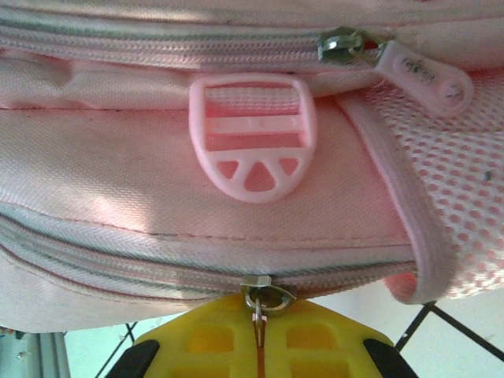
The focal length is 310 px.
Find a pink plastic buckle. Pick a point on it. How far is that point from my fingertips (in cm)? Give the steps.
Where the fingertips would meet: at (258, 307), depth ~ 9.3 cm
Pink plastic buckle: at (305, 129), depth ~ 7.7 cm
Forward = object depth - fingertip depth = 7.7 - 9.3 = -1.6 cm
Right of the fingertips ~ 1.1 cm
Down from the fingertips ~ -5.0 cm
Total distance = sqrt(forward**2 + right**2 + down**2) = sqrt((-1.6)**2 + 1.1**2 + (-5.0)**2) = 5.4 cm
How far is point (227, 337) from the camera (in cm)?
7.2
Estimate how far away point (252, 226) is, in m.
0.073
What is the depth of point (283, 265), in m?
0.072
